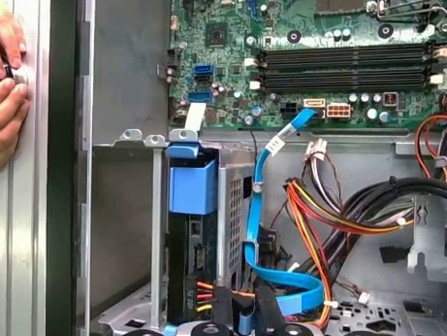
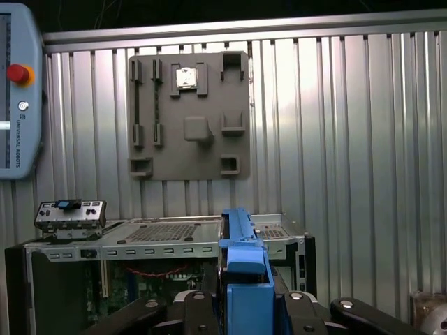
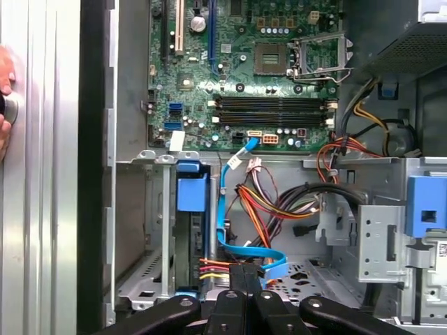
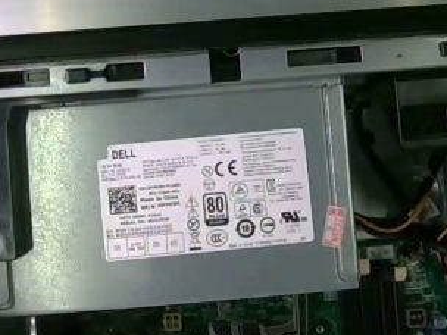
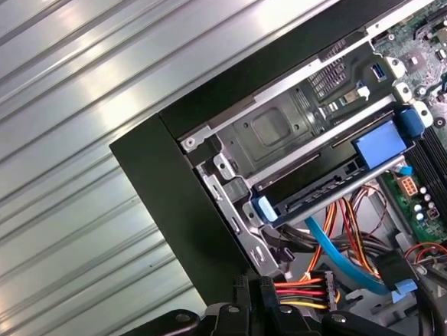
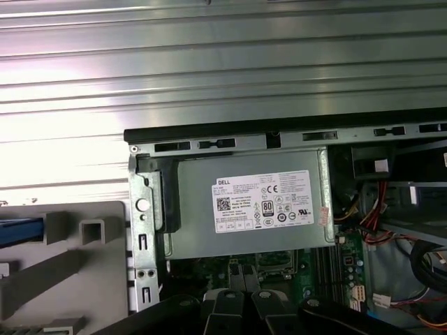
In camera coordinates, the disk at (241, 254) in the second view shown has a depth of 0.131 m.
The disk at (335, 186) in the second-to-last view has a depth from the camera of 0.201 m.
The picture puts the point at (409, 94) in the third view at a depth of 0.362 m.
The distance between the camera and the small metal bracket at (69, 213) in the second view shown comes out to 0.358 m.
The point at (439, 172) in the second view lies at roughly 0.467 m from the camera.
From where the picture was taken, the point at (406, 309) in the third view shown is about 0.216 m away.
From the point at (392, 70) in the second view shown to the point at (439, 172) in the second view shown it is 0.192 m.
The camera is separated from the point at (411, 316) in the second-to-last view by 0.324 m.
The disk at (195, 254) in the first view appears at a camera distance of 0.225 m.
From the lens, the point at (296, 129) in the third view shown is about 0.355 m away.
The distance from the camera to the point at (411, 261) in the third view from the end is 0.363 m.
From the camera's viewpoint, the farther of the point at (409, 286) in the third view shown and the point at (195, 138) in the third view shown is the point at (195, 138) in the third view shown.
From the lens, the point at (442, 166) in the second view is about 0.466 m away.
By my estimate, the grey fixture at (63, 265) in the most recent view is 0.329 m from the camera.
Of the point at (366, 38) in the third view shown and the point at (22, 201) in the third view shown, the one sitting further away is the point at (22, 201) in the third view shown.
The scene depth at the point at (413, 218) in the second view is 0.468 m.
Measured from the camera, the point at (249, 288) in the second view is 0.120 m away.
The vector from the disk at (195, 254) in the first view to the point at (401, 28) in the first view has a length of 0.248 m.
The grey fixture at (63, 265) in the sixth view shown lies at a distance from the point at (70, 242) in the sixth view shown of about 0.040 m.
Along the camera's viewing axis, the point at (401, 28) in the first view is 0.313 m out.
